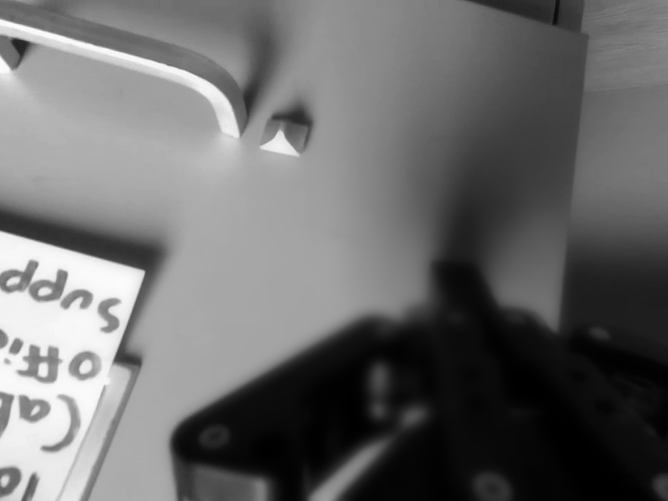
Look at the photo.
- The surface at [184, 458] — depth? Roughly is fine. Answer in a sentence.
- From the viewpoint of this photo, the surface at [184, 458] is 81 mm away.
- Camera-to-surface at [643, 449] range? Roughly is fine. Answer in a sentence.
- Seen from the camera, the surface at [643, 449] lies at a depth of 73 mm.
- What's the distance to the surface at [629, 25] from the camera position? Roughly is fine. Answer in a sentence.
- The estimated depth of the surface at [629, 25] from the camera is 652 mm.
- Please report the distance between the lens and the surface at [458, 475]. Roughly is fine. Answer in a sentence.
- The surface at [458, 475] sits 69 mm from the camera.
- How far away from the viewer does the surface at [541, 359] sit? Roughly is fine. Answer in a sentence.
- The distance between the lens and the surface at [541, 359] is 102 mm.
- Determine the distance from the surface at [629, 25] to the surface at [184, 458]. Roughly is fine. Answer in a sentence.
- The actual distance between the surface at [629, 25] and the surface at [184, 458] is close to 773 mm.
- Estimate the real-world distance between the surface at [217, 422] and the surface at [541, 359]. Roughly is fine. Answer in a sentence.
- The Euclidean distance from the surface at [217, 422] to the surface at [541, 359] measures 64 mm.
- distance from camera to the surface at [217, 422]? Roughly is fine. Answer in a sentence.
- The surface at [217, 422] has a depth from the camera of 91 mm.
